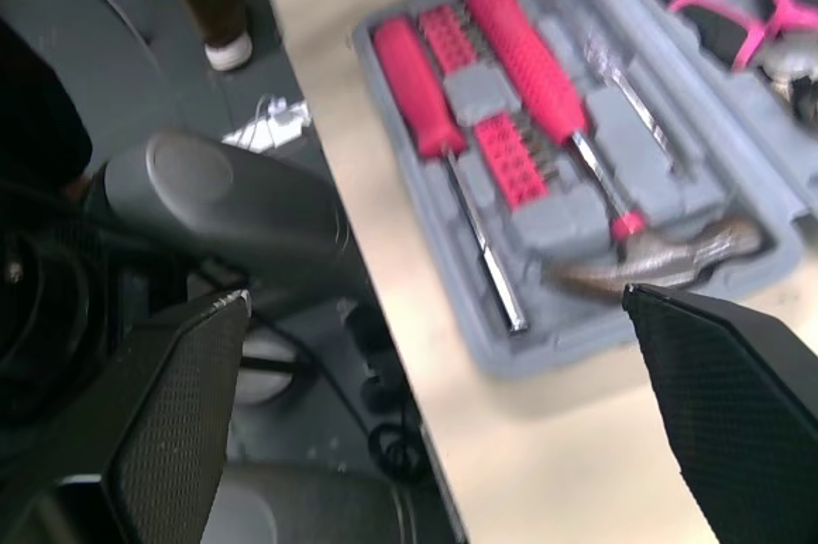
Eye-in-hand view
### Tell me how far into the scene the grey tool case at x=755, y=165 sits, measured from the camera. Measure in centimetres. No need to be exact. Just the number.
20

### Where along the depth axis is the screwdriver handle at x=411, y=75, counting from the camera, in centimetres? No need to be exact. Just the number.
26

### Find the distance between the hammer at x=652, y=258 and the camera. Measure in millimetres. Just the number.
204

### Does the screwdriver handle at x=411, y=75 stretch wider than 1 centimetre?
Yes

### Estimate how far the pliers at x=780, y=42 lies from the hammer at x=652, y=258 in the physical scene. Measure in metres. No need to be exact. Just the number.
0.11

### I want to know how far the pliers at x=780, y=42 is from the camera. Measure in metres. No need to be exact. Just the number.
0.22

